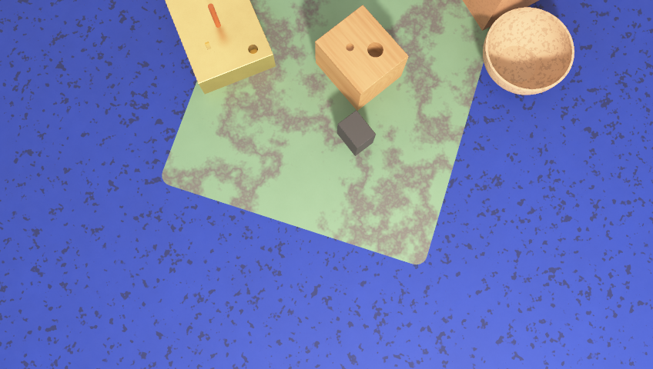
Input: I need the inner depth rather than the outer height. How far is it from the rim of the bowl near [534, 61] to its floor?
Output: 4.4 cm
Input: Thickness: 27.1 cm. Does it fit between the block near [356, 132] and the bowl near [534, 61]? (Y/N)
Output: N
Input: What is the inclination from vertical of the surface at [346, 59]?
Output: 90 deg
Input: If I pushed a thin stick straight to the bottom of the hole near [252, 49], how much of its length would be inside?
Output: 1.3 cm
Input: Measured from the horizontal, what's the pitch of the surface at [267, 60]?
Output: 89 deg
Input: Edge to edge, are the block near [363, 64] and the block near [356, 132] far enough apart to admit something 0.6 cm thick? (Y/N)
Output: Y
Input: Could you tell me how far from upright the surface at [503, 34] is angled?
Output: 41 deg
